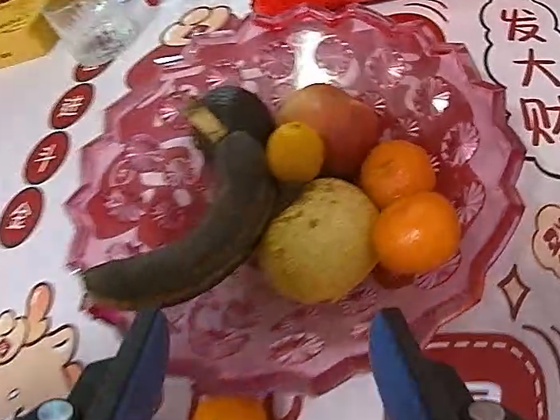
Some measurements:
Operator: If the yellow pear and the dark overripe banana swapped places, which way would the dark overripe banana have to move across the image, right or left?
Robot: right
Operator: Suppose a calibration error shifted a marker from the yellow pear to the dark overripe banana. In which direction is the shift, right or left?
Robot: left
Operator: Suppose the wrist-camera picture is spun 180 degrees. Of the yellow pear or the apple, which ends up closer to the image's bottom?
Robot: the apple
Operator: Sweeping upward from the bottom border of the picture, would the avocado be reached before the yellow pear?
Robot: no
Operator: With the origin at the apple and x increasing to the left in the image, is the avocado's x coordinate positive or negative?
Robot: positive
Operator: If this photo were rotated 180 degrees, which side of the apple would the avocado be on: left or right?
Robot: right
